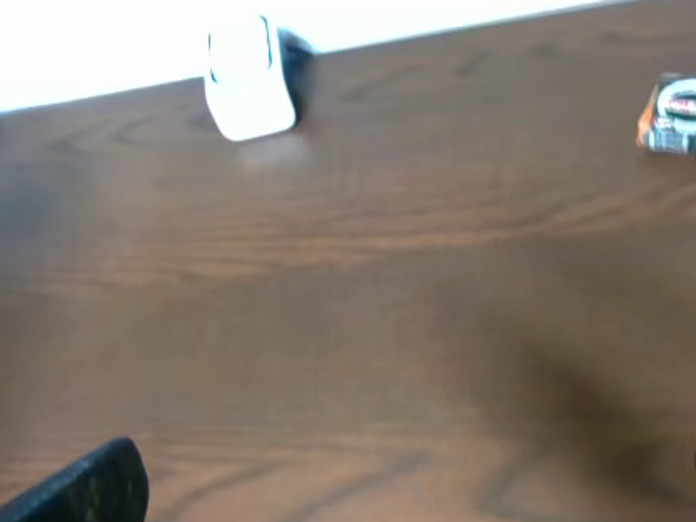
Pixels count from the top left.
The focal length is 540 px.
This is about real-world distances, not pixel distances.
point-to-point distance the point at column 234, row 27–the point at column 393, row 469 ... 50.0 cm
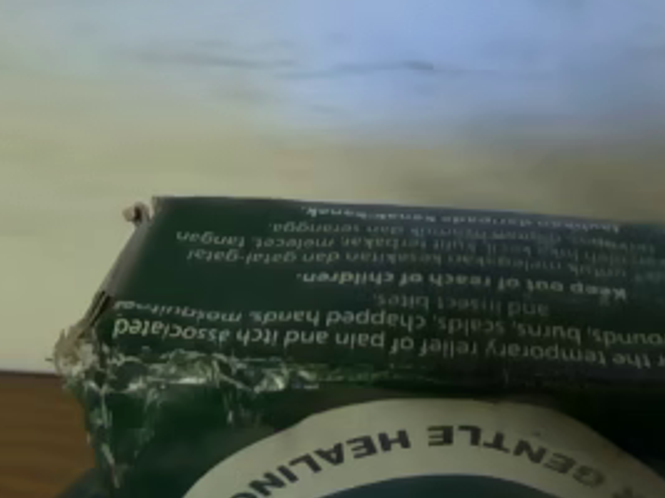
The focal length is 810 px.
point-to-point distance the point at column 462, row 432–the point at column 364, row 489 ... 0.9 cm
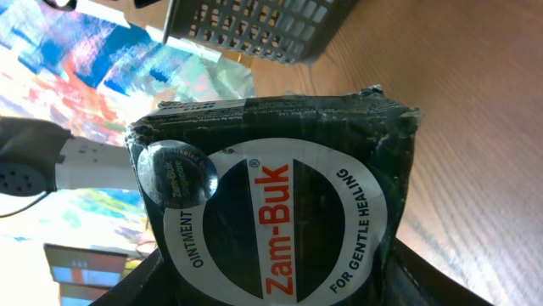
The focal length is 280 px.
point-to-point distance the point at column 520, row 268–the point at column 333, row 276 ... 22.3 cm
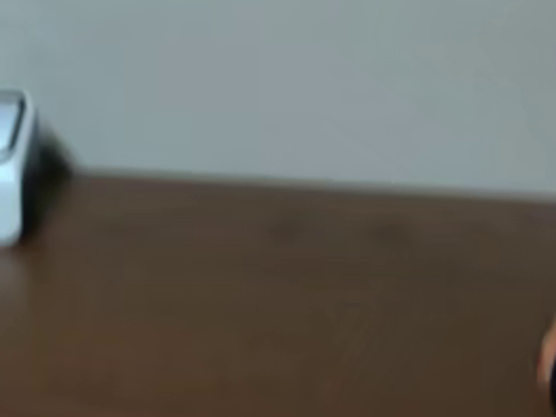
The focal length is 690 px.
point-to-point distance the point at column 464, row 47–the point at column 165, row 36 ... 25.0 cm
